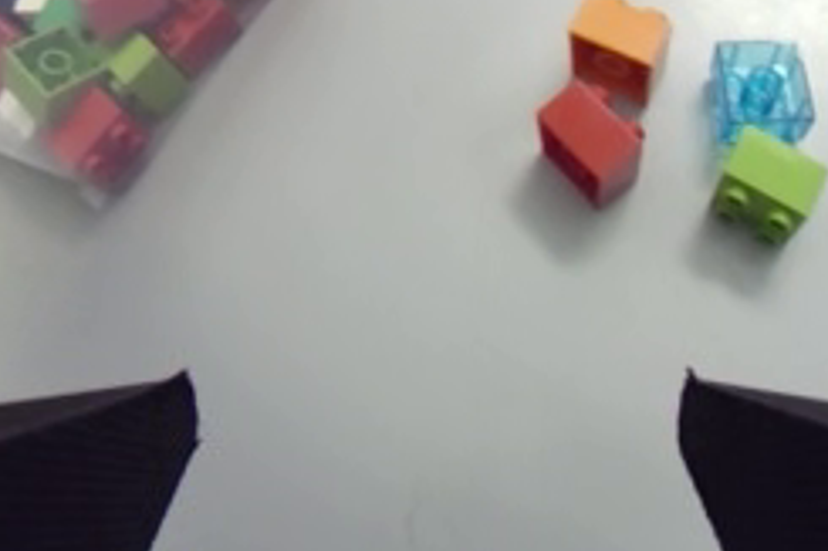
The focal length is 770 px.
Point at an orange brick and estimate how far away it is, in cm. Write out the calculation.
Pixel: (620, 35)
Endpoints: (571, 25), (661, 63)
Apparent size = √((661 - 571)² + (63 - 25)²) = 98 px
Actual size ≈ 3.3 cm
Distance = focal length · actual size / apparent size = 770 · 3.3 / 98 = 25.9 cm
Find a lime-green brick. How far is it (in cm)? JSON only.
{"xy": [772, 187], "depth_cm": 22.3}
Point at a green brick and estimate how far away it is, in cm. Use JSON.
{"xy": [55, 59], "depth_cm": 23.2}
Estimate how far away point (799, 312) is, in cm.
23.9
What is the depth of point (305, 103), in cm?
30.1
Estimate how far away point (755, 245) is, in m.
0.249
